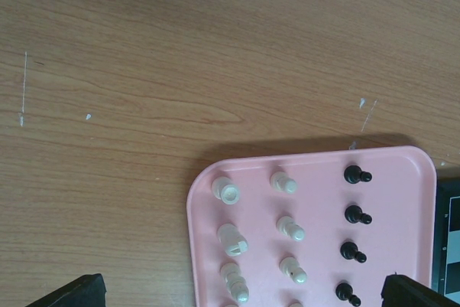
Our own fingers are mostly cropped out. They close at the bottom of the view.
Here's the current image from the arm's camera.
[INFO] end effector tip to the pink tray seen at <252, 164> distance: 145 mm
